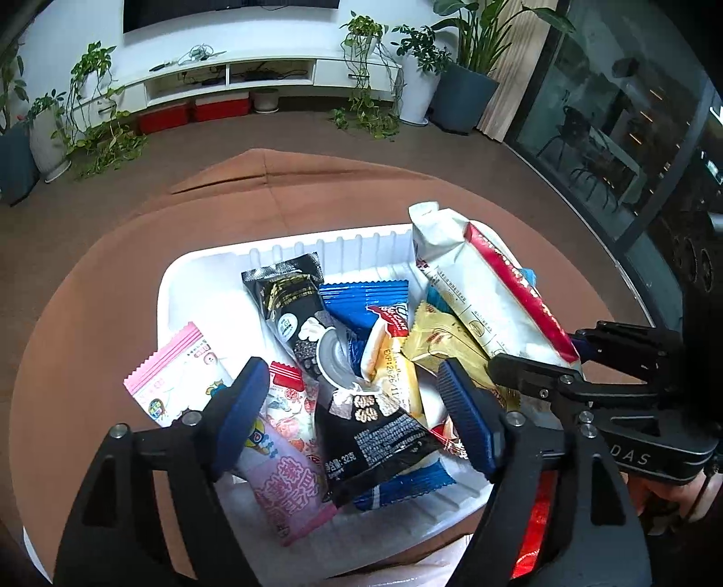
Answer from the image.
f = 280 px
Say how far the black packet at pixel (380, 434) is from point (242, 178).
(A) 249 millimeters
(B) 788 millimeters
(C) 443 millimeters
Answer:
A
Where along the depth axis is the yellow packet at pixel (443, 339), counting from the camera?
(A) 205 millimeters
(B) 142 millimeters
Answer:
B
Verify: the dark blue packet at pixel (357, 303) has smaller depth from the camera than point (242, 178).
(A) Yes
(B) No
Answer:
A
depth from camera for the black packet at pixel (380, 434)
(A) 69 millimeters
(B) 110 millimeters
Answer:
B
